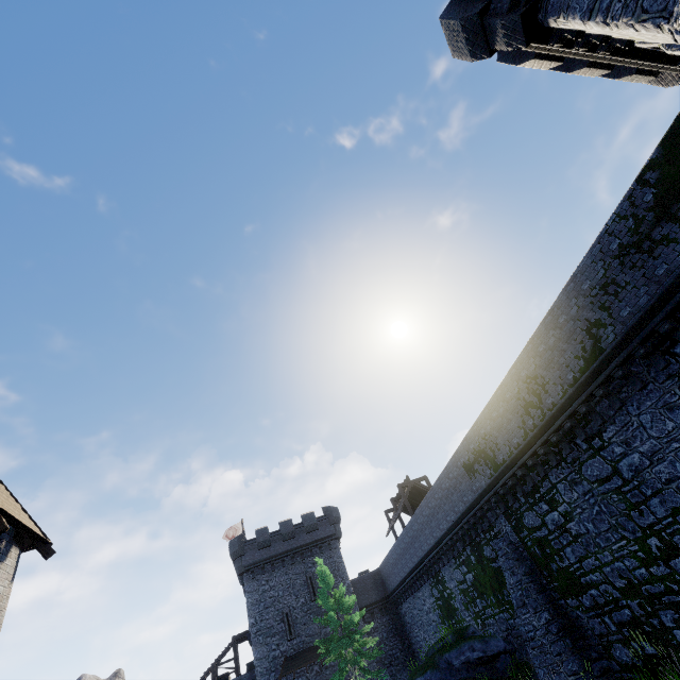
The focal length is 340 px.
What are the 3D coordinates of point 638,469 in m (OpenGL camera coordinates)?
(9.97, -4.32, -11.38)

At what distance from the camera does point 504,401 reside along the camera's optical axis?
1589cm

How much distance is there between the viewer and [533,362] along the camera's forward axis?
1402 cm

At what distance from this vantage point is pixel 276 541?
116ft

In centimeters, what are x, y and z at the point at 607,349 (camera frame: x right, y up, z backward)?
(884, -30, -1124)

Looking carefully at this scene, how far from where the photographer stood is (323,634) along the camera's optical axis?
30797 millimetres

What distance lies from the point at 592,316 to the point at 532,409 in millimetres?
4766

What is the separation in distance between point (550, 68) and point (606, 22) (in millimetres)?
6666

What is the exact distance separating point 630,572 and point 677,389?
7.14m

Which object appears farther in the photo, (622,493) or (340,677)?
(340,677)

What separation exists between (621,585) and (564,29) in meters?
18.4

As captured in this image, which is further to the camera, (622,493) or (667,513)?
(622,493)

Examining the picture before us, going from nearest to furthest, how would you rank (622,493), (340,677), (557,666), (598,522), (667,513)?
(667,513), (622,493), (598,522), (557,666), (340,677)

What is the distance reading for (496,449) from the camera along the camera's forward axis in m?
16.8

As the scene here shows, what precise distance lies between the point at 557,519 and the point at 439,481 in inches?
328

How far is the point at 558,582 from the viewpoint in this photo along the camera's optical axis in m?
15.2

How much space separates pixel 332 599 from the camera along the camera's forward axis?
26.4m

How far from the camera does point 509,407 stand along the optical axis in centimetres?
1564

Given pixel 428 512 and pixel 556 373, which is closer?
pixel 556 373

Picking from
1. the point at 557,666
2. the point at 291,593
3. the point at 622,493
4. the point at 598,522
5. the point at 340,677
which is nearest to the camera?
the point at 622,493

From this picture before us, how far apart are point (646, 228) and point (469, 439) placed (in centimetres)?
1262

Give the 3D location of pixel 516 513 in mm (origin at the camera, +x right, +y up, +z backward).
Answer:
(8797, -8638, -16906)

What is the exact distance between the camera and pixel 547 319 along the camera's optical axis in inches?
517
